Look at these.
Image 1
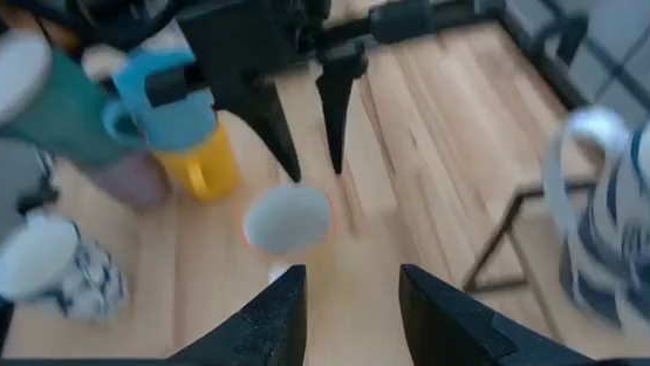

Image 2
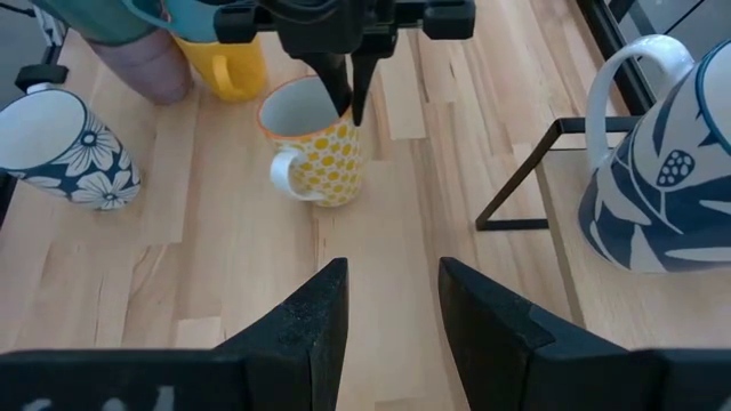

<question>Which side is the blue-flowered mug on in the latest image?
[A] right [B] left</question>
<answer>[B] left</answer>
